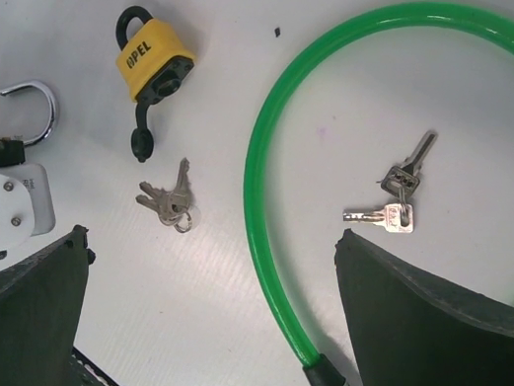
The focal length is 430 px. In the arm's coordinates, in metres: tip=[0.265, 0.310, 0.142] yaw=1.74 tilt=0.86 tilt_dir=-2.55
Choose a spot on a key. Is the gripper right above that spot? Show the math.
Key: at (387, 218)
Going straight down, the gripper lands at: (305, 192)
Offset right in the picture ≈ 0.050 m
Offset up in the picture ≈ -0.013 m
Picture right, in the arm's axes = (cos(yaw), sin(yaw)) = (cos(1.74), sin(1.74)) = (-0.168, 0.986)
Picture up, in the arm's axes = (-sin(yaw), cos(yaw)) = (-0.986, -0.168)
Move = offset right × picture right + offset up × picture up = 0.050 × (-0.168, 0.986) + (-0.013) × (-0.986, -0.168) = (0.004, 0.051) m
Goal = tip + move = (0.265, 0.310) + (0.004, 0.051) = (0.269, 0.361) m
Distance to move = √(0.004² + 0.051²) = 0.051 m
Lined up (within 0.02 m)? 0.051 ≥ 0.02, so no
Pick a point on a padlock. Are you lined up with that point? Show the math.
Padlock: at (154, 61)
Going straight down, the gripper lands at: (305, 192)
Offset right in the picture ≈ -0.094 m
Offset up in the picture ≈ 0.083 m
Picture right, in the arm's axes = (cos(yaw), sin(yaw)) = (cos(1.74), sin(1.74)) = (-0.168, 0.986)
Picture up, in the arm's axes = (-sin(yaw), cos(yaw)) = (-0.986, -0.168)
Move = offset right × picture right + offset up × picture up = -0.094 × (-0.168, 0.986) + 0.083 × (-0.986, -0.168) = (-0.066, -0.107) m
Goal = tip + move = (0.265, 0.310) + (-0.066, -0.107) = (0.199, 0.203) m
Distance to move = √((-0.066)² + (-0.107)²) = 0.126 m
Lined up (within 0.02 m)? 0.126 ≥ 0.02, so no
